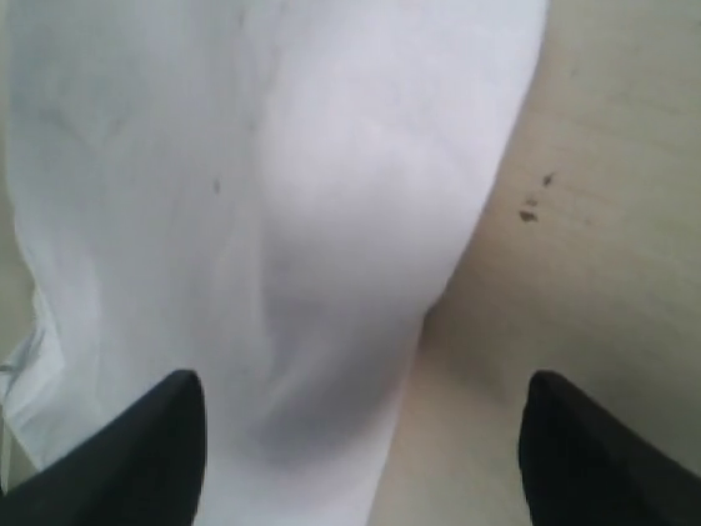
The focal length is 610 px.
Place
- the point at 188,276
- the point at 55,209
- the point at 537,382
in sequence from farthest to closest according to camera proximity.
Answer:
the point at 55,209 → the point at 188,276 → the point at 537,382

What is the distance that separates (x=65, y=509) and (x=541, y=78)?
0.382ft

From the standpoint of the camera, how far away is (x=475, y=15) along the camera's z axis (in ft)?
0.414

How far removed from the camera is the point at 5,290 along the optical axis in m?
0.456

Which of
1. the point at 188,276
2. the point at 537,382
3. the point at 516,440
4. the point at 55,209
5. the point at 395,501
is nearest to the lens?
the point at 537,382

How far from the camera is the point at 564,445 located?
0.100 metres

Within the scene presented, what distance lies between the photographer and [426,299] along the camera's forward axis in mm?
153

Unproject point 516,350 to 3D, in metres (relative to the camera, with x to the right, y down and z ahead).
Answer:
(0.037, 0.020, 0.138)

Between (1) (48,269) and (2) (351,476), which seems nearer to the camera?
(2) (351,476)

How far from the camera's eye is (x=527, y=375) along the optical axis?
0.136 meters

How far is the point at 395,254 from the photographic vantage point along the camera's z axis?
0.145 meters

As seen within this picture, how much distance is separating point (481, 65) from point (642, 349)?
2.56 inches

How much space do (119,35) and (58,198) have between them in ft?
0.249

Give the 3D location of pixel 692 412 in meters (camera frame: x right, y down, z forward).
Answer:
(0.062, 0.027, 0.111)

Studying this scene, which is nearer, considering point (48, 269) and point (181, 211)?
point (181, 211)

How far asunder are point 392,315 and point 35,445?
0.233 meters

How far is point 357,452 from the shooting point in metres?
0.172

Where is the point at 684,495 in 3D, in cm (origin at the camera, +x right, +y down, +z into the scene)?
(4.2, 2.9, 7.7)

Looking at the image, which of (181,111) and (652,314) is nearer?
(652,314)

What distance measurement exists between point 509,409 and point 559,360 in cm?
1.8

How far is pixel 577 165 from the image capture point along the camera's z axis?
0.126m

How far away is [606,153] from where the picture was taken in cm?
12.1

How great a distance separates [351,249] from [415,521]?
2.93 inches
